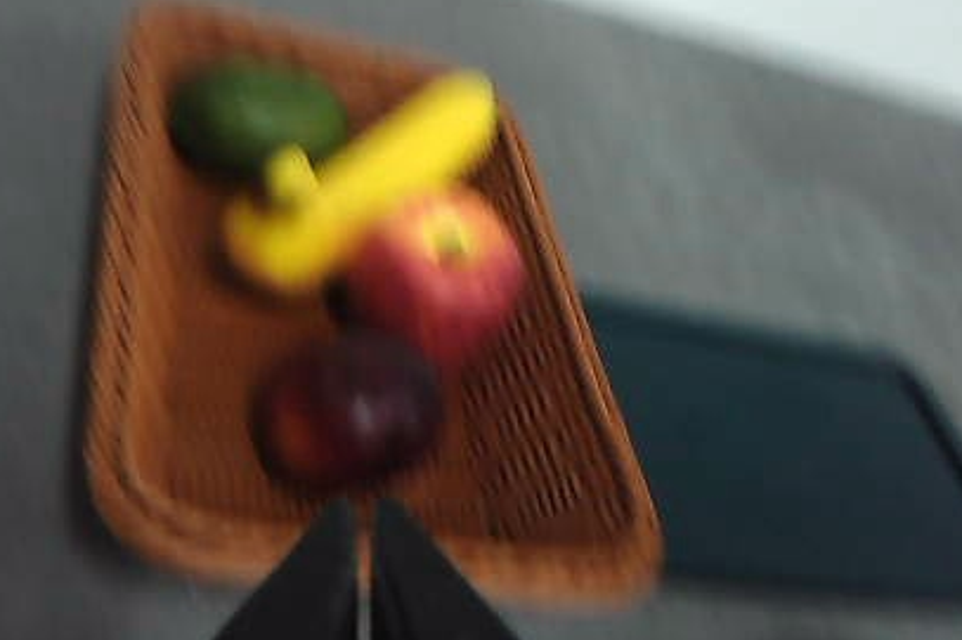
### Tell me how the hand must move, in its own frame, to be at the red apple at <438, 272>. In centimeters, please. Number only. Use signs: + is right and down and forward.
(2.7, 7.2, 27.8)

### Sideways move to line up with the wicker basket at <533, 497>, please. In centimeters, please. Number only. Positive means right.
6.3

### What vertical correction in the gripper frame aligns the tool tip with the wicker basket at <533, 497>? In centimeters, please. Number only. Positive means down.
15.2

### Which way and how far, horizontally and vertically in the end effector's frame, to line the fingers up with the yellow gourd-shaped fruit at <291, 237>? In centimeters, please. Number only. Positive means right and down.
(-2.8, 5.6)

